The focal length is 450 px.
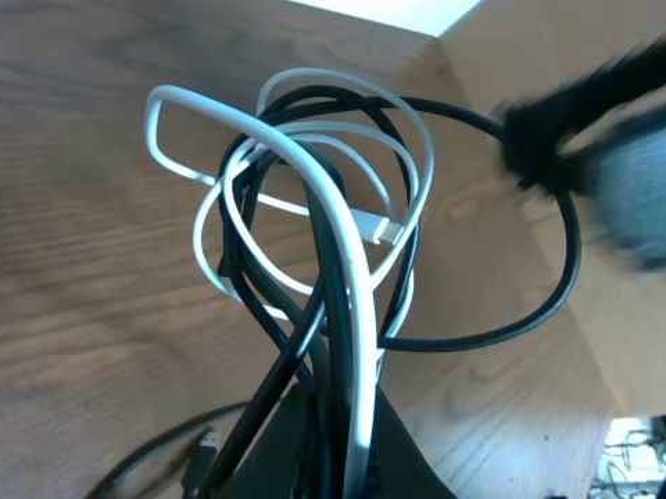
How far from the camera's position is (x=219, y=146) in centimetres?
42.7

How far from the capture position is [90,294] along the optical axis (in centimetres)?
30.5

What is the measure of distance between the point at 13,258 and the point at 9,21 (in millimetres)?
188

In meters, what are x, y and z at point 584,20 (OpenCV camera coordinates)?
(0.421, -0.384, 0.740)

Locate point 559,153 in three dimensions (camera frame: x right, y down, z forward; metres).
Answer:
(0.058, -0.025, 0.114)

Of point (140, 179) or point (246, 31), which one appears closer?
point (140, 179)

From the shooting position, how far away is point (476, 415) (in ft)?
1.772

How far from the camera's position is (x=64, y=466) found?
26.2 centimetres

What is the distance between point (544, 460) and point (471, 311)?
0.743ft

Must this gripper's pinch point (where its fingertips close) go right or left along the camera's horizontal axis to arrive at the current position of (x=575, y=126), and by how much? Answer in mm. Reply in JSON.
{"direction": "right", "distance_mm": 60}

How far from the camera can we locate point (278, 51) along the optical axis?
1.773 feet

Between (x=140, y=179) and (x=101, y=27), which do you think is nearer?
(x=140, y=179)

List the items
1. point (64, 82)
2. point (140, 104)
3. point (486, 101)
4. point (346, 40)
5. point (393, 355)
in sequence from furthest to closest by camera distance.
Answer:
1. point (486, 101)
2. point (346, 40)
3. point (393, 355)
4. point (140, 104)
5. point (64, 82)

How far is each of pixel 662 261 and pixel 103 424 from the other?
30.8 centimetres

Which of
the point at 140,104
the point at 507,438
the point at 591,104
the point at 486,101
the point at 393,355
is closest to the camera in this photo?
the point at 591,104

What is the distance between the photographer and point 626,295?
2.603ft

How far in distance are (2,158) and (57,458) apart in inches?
7.66

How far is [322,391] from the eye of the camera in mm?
82

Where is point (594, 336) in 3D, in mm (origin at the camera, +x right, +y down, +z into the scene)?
(498, 165, 844)

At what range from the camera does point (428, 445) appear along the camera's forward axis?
46.7 cm

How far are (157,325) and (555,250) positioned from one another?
765mm

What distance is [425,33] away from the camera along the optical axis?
0.870 meters

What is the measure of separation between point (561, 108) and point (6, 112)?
0.351 metres

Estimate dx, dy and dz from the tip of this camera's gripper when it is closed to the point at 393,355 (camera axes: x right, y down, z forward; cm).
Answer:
(6.4, 8.0, 38.7)

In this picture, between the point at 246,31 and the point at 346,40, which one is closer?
the point at 246,31

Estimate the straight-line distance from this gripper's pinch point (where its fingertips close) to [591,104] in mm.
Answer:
95

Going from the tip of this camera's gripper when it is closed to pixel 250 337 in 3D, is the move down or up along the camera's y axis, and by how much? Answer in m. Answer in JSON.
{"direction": "down", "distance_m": 0.039}
